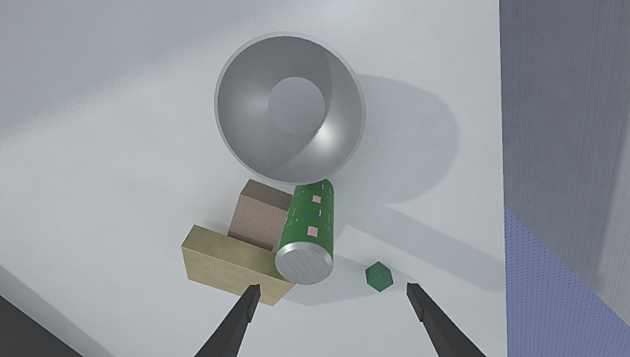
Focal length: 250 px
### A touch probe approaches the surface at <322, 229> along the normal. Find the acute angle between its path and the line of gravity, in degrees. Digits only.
90

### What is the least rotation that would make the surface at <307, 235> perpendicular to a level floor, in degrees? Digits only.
0

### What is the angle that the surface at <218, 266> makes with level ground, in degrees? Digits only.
22

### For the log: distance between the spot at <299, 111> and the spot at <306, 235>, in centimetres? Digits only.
14

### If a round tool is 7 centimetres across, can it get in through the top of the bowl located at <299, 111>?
yes

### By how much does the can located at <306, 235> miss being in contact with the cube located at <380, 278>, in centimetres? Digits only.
13

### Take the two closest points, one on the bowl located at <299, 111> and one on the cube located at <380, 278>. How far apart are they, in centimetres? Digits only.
19

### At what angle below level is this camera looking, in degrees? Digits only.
62

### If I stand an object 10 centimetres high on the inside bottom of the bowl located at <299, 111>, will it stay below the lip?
no

